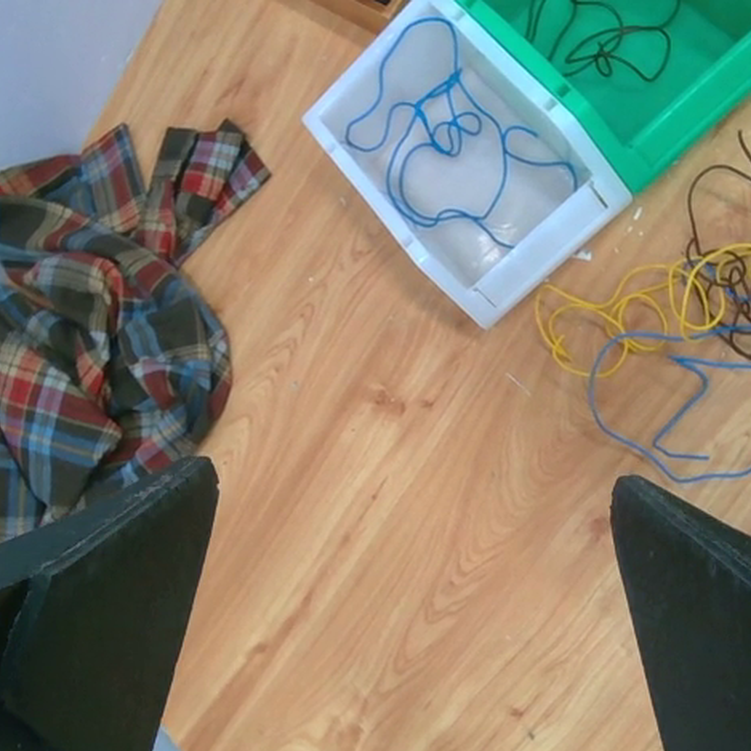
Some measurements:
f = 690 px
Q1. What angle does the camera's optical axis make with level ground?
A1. 62 deg

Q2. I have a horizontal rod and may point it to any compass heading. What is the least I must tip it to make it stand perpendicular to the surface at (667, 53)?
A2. 87 deg

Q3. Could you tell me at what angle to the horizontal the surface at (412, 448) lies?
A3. 0 deg

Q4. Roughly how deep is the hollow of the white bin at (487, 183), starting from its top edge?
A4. 0.074 m

